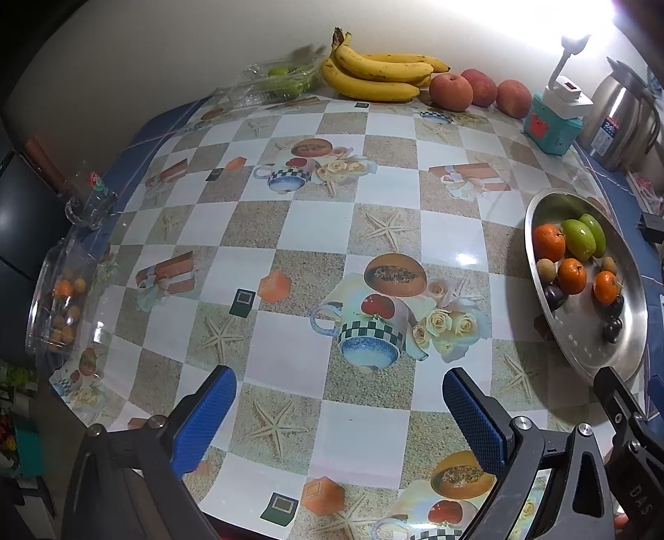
The camera sees the surface at 529,228 at a depth of 183 millimetres.
Between the surface at 303,449 and the surface at 368,255, the one that comes first in depth is the surface at 303,449.
From the camera's viewpoint, the closer of the surface at 406,485 and the checkered tablecloth located at 315,232 is the surface at 406,485.
How much farther the surface at 206,260 is than the surface at 368,292 from the camera: 35 millimetres.
The camera sees the surface at 544,228 at a depth of 185 millimetres.
Between the checkered tablecloth located at 315,232 and the surface at 368,255, the distance is 56 millimetres.
The actual distance between the surface at 206,260 and the surface at 303,449 is close to 200 millimetres.
